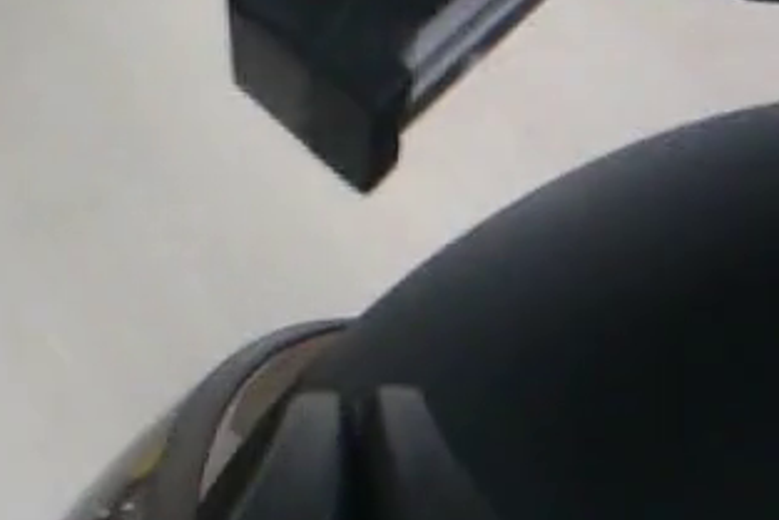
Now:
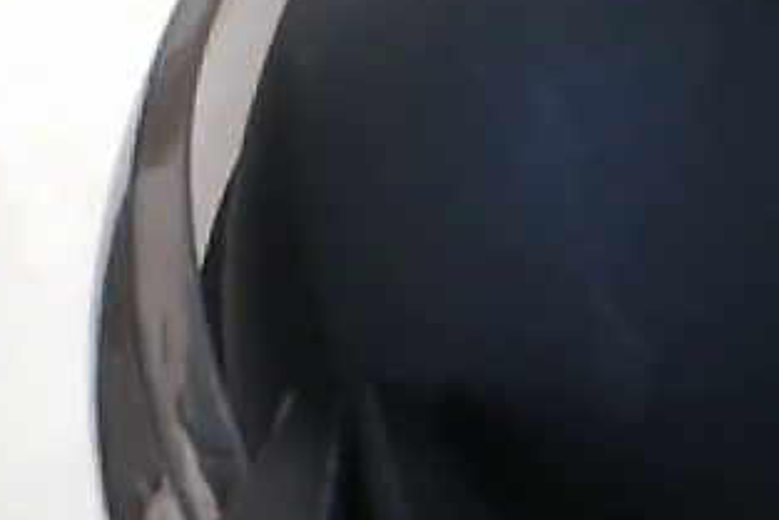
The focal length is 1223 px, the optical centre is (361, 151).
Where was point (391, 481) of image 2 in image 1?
on the gripper
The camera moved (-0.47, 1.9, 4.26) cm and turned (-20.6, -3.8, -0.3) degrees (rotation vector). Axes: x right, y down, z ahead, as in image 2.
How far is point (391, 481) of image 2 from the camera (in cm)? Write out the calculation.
Same point in image 1: it moves with the camera, so can't triangulate
Depth ~ 9.7 cm
